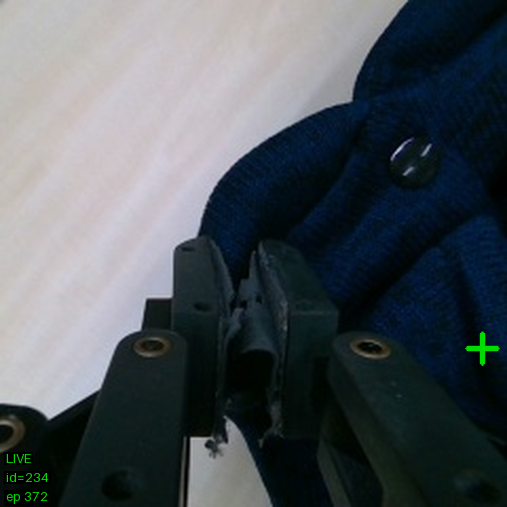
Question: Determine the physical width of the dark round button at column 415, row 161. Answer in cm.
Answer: 1.1

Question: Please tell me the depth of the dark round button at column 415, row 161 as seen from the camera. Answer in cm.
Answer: 10.4

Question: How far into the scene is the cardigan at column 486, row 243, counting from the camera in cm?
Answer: 10.0

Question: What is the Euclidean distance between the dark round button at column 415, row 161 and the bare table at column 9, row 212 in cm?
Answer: 19.4

